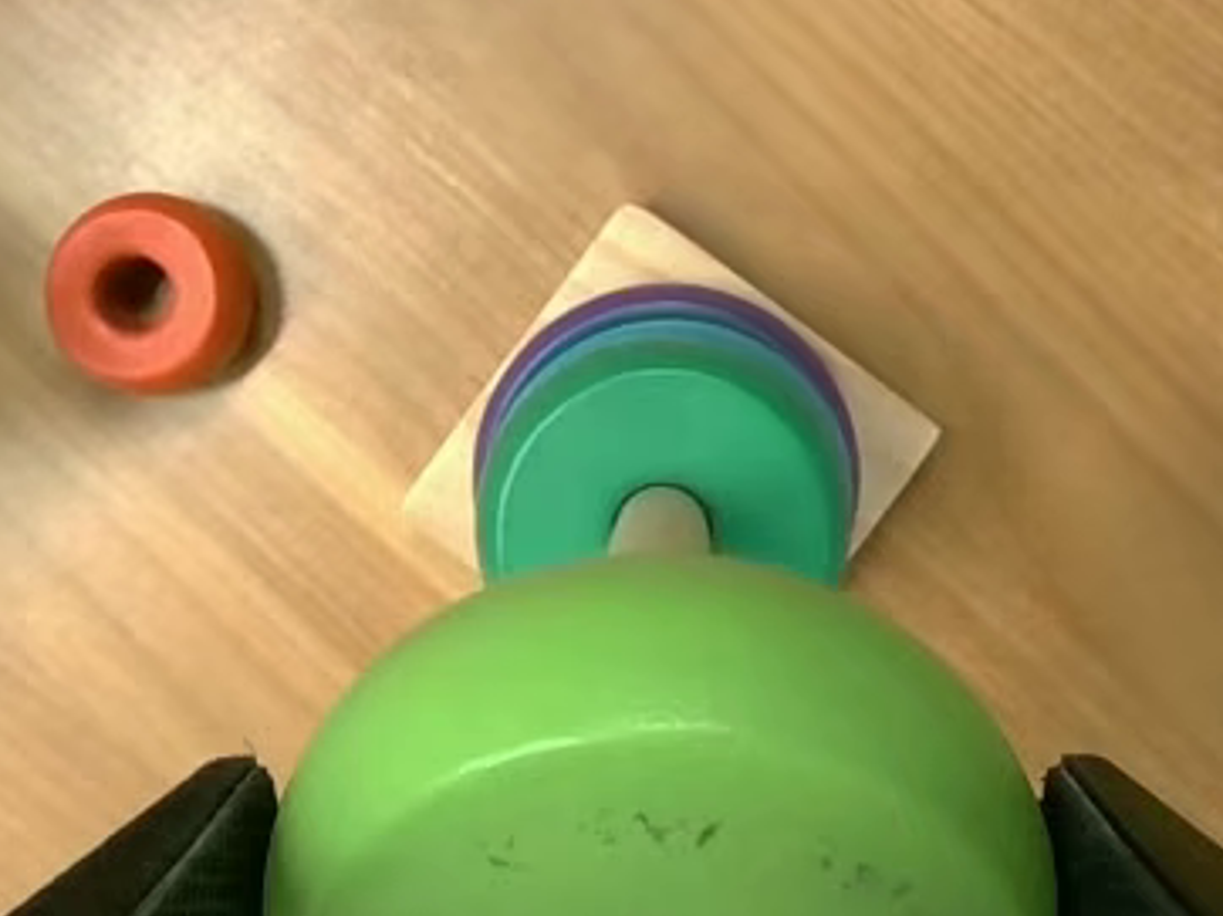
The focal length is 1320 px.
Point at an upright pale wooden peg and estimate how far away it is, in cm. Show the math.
Position in the image: (660, 525)
Endpoints: (616, 522), (707, 522)
Size in the image = 707 - 616 = 91 px
True size ≈ 1.3 cm
Depth = focal length × true size / size in the image = 1320 × 1.3 / 91 = 18.9 cm
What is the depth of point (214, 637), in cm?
30.0
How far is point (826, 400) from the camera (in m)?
0.236
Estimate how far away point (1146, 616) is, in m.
0.299
